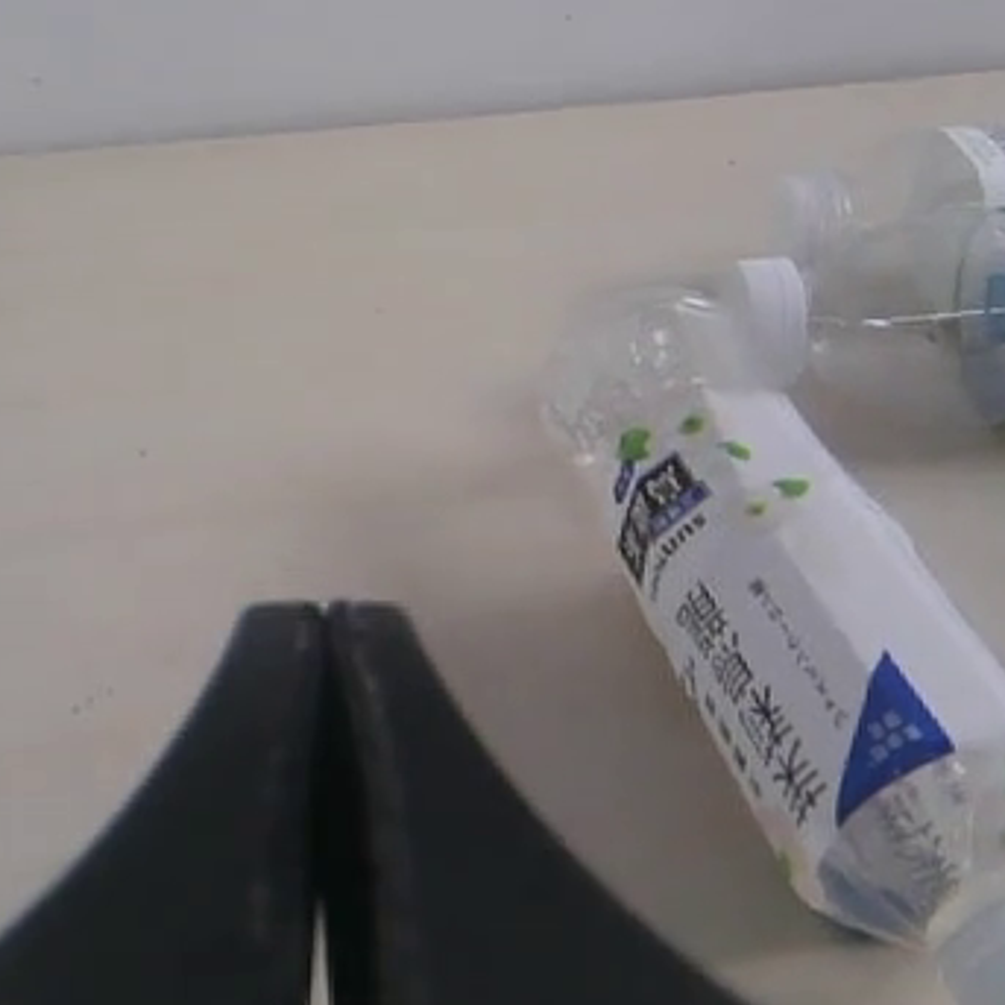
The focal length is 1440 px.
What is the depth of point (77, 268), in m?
0.581
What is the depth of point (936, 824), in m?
0.294
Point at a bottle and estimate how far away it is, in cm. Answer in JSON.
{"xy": [903, 777], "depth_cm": 29.6}
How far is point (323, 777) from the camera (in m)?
0.097
